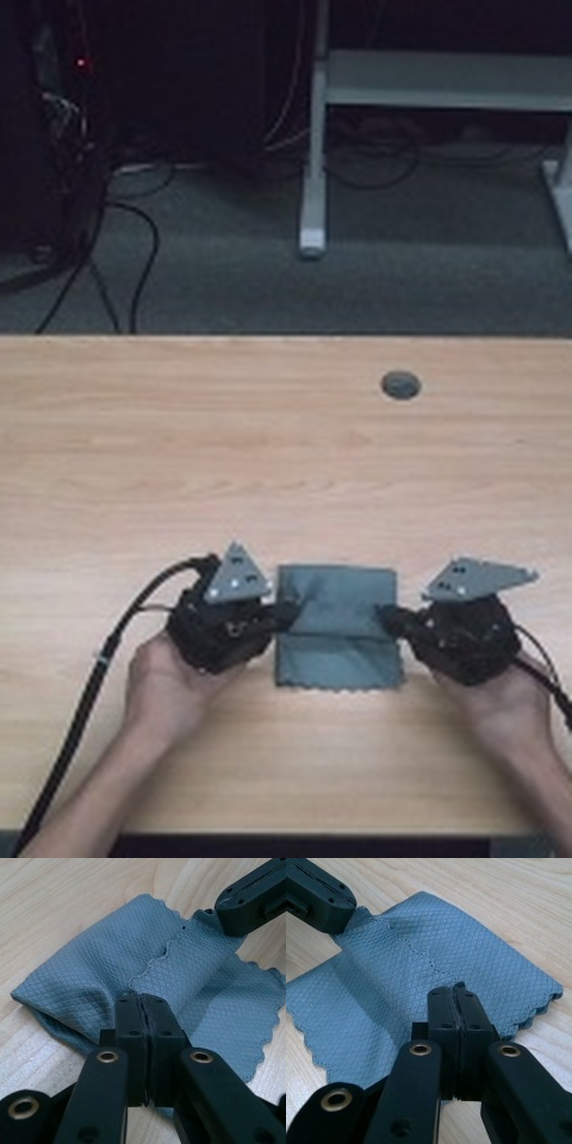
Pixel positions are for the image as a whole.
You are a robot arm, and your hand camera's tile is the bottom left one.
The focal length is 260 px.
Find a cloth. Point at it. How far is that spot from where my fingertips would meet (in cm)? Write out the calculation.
Where the fingertips would meet: pixel (135, 1018), depth: about 11.4 cm
Cloth: pixel (111, 958), depth: about 12.7 cm
Ahead = object depth - fingertip depth = 12.7 - 11.4 = 1.3 cm
Right of the fingertips: about -1.1 cm
Down from the fingertips: about -2.8 cm
Distance = sqrt(ahead^2 + right^2 + down^2) = sqrt(1.3^2 + (-1.1)^2 + (-2.8)^2) = 3.3 cm
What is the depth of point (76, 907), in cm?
19.9
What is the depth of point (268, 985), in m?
0.165
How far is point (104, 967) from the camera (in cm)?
12.4
